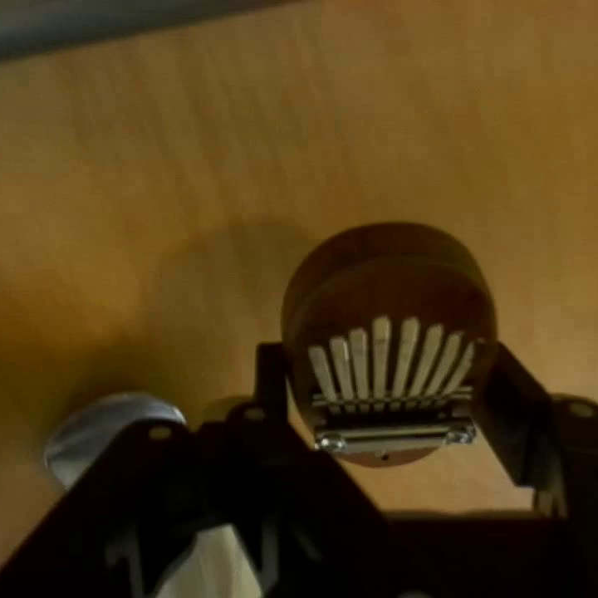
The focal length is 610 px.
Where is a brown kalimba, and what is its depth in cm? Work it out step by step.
Location: (393, 286)
Opposite edges: (286, 360), (497, 326)
Apparent span = sqrt((497 - 286)**2 + (360 - 326)**2) = 214 px
Real span ~ 4.8 cm
Distance = focal length * real span / apparent span = 610 * 4.8 / 214 = 13.7 cm
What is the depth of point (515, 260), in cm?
19.0
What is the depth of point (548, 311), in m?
0.20
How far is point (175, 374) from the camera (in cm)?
19.5
